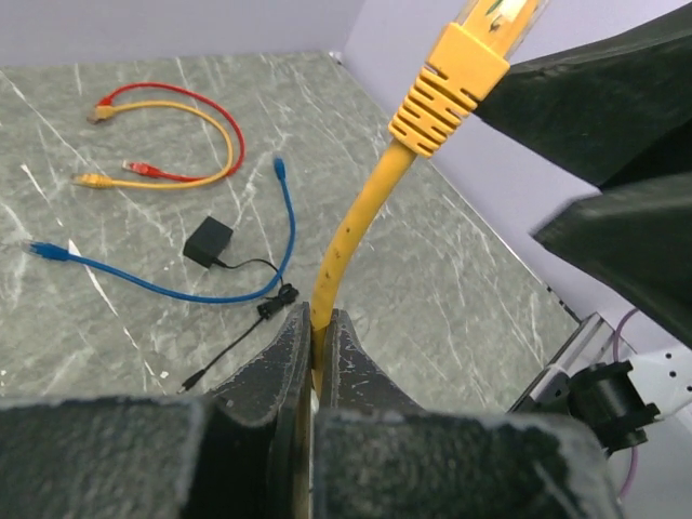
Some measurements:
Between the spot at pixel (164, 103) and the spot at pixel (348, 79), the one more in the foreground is the spot at pixel (164, 103).
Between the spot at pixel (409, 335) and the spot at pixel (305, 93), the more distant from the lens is the spot at pixel (305, 93).
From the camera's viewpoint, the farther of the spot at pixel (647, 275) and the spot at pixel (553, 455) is the spot at pixel (647, 275).
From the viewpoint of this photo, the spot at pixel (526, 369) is 651 mm away.
